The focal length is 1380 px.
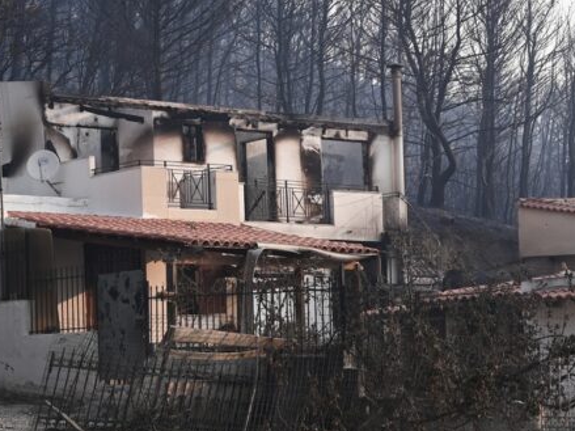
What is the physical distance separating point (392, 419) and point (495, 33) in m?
38.8

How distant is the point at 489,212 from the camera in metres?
53.8

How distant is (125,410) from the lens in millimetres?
16607

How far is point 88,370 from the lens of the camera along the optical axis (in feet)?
55.3

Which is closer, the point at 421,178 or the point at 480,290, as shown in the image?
the point at 480,290

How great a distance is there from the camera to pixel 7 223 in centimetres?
2523

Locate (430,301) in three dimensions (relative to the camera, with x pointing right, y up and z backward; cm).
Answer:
(179, -108, -1735)

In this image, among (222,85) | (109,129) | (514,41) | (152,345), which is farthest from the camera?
(222,85)

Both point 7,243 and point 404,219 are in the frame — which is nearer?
point 7,243

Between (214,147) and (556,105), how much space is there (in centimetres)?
2944

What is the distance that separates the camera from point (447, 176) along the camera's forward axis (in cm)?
4955

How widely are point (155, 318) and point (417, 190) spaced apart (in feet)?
151

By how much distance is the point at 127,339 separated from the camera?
748 inches

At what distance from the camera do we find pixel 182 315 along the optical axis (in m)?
21.8

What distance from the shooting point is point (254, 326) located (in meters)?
18.0

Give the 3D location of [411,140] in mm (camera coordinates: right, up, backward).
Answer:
(5315, 3189, -58955)

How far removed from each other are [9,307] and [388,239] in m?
17.3

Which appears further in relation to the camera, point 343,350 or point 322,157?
point 322,157

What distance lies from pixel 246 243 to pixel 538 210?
627 inches

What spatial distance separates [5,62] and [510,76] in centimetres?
2049

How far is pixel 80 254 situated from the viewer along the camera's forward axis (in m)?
26.9

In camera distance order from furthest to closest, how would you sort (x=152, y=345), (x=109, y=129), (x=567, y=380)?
1. (x=109, y=129)
2. (x=152, y=345)
3. (x=567, y=380)

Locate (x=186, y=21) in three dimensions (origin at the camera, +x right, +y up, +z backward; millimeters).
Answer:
(-3424, 6582, -46962)
